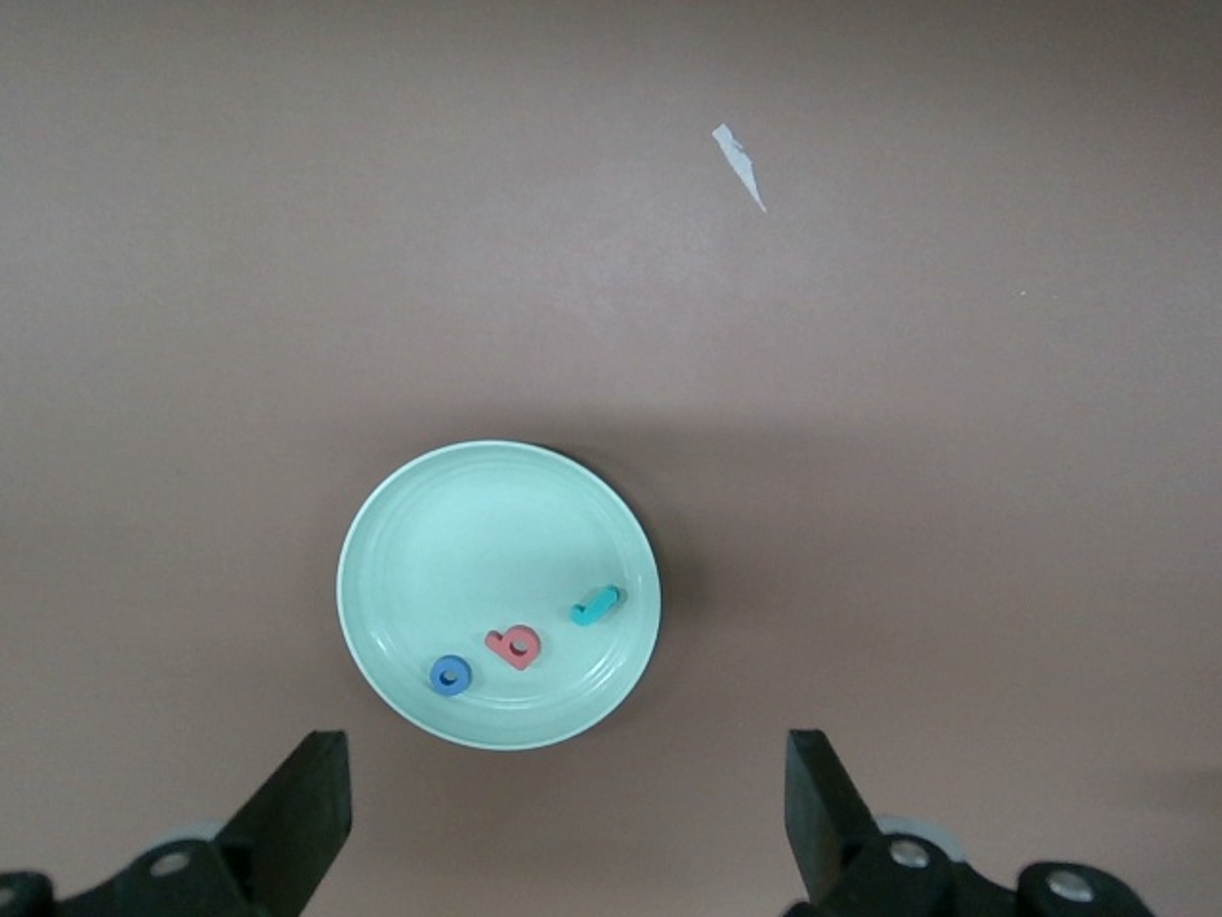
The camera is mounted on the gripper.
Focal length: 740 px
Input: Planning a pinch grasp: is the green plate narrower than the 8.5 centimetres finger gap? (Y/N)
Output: N
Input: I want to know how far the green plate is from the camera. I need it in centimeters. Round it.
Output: Roughly 46 centimetres from the viewpoint.
